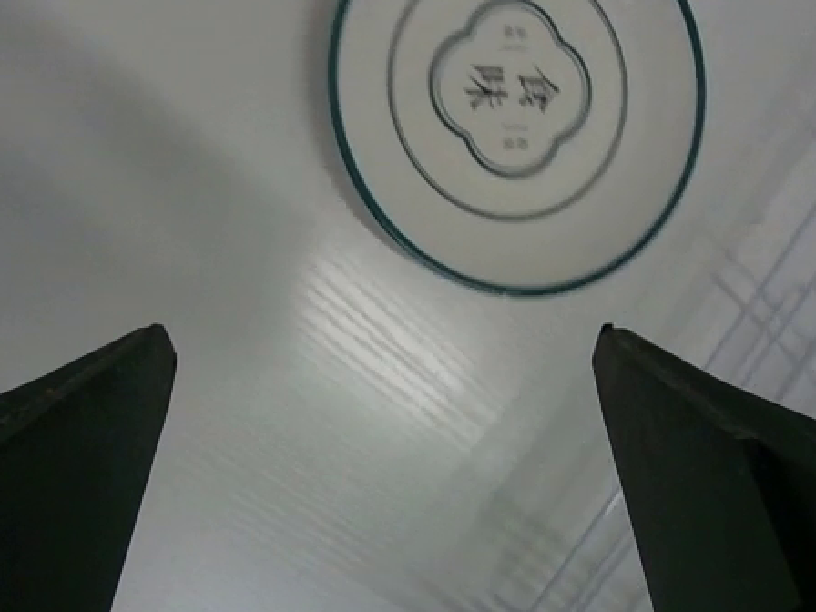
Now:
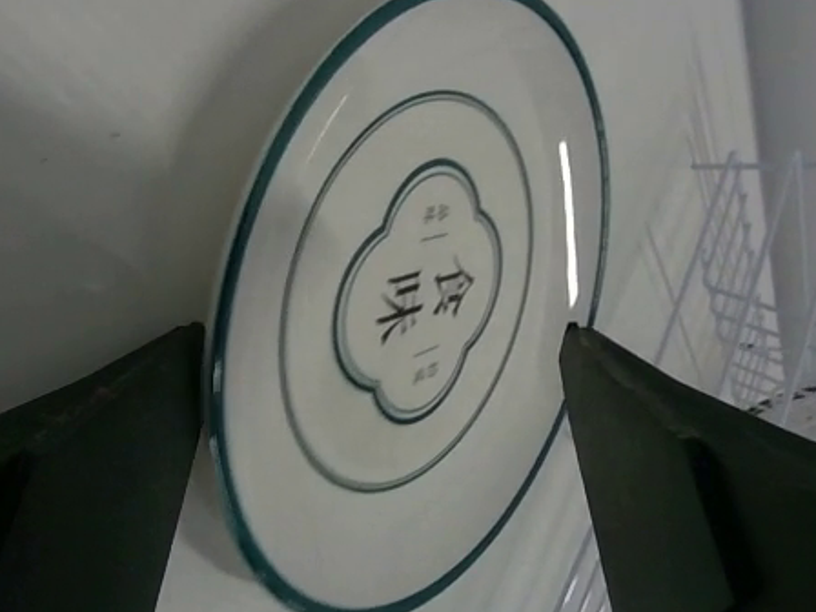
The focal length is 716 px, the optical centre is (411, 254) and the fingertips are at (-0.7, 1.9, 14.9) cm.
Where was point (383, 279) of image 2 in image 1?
[469, 64]
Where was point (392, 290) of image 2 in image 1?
[477, 74]
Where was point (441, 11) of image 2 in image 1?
out of view
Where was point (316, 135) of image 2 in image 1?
out of view
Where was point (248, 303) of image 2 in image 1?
[357, 48]
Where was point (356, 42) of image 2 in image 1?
out of view
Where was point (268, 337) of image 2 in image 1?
[380, 74]
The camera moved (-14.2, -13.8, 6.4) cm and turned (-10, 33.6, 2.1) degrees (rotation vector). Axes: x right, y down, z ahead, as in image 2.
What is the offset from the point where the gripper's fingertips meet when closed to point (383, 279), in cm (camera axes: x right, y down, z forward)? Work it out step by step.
Same point in image 1: (469, 64)
Lens distortion: small
Corrected for the turn = (469, 64) rotated by (10, -33.6, -2.1) degrees = (-12, -115)
Shift in x = -12 - 383 = -395 px
Pixels from centre = -12 - 411 = -423 px
Depth = (focal length * move right - pixels from centre * move ahead) / shift = (716 * (-14.2) - (-423) * 6.4) / (-395) = (-10167.2 - (-2707.2)) / (-395) = -7460 / (-395) = 18.9 cm
Right of the camera = (x - centre x) * depth / focal length = (383 - 411) * 18.9 / 716 = -0.7 cm
Down from the camera = (y - centre y) * depth / focal length = (279 - 254) * 18.9 / 716 = 0.7 cm
Offset = (right, down, depth) - fingertips = (-0.7, 0.7, 18.9) - (-0.7, 1.9, 14.9) = (0.0, -1.2, 4.0) cm
Between the fingers? no
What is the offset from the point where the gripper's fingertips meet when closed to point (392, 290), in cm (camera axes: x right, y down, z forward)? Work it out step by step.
Same point in image 1: (477, 74)
Lens distortion: small
Corrected for the turn = (477, 74) rotated by (10, -33.6, -2.1) degrees = (1, -101)
Shift in x = 1 - 392 = -391 px
Pixels from centre = 1 - 411 = -410 px
Depth = (focal length * move right - pixels from centre * move ahead) / shift = (716 * (-14.2) - (-410) * 6.4) / (-391) = (-10167.2 - (-2624)) / (-391) = -7543.2 / (-391) = 19.3 cm
Right of the camera = (x - centre x) * depth / focal length = (392 - 411) * 19.3 / 716 = -0.5 cm
Down from the camera = (y - centre y) * depth / focal length = (290 - 254) * 19.3 / 716 = 1.0 cm
Offset = (right, down, depth) - fingertips = (-0.5, 1.0, 19.3) - (-0.7, 1.9, 14.9) = (0.2, -0.9, 4.4) cm
Between the fingers? no
